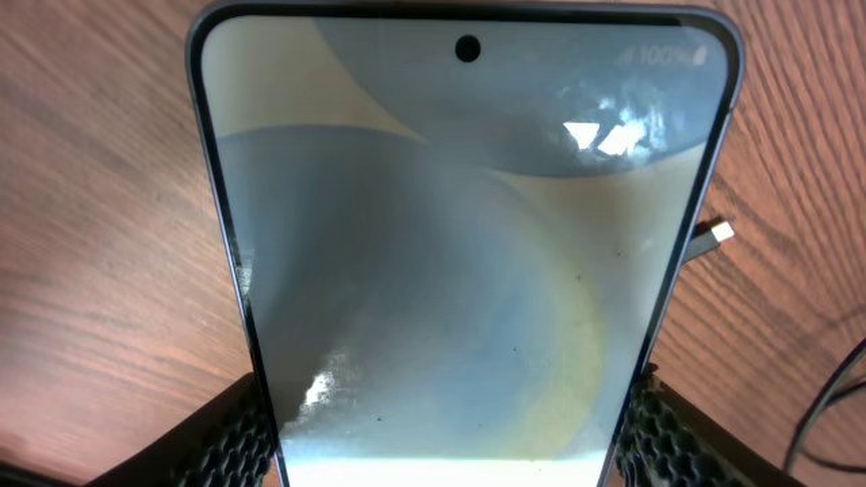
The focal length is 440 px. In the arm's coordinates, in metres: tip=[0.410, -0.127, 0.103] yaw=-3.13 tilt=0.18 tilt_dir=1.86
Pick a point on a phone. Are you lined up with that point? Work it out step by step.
Phone: pixel (462, 149)
Spot straight below the gripper: (429, 399)
Offset right in the picture: about 0.005 m
Offset up in the picture: about 0.057 m
Picture right, in the arm's axes = (cos(yaw), sin(yaw)) = (cos(-3.13), sin(-3.13)) = (-1.000, -0.012)
Picture up, in the arm's axes = (-sin(yaw), cos(yaw)) = (0.012, -1.000)
Move = offset right * picture right + offset up * picture up = 0.005 * (-1.000, -0.012) + 0.057 * (0.012, -1.000) = (-0.004, -0.057) m
Target = tip + move = (0.410, -0.127) + (-0.004, -0.057) = (0.406, -0.184) m
Length of the move = sqrt((-0.004)^2 + (-0.057)^2) = 0.057 m
Lined up (within 0.02 m)? 0.057 >= 0.02, so no
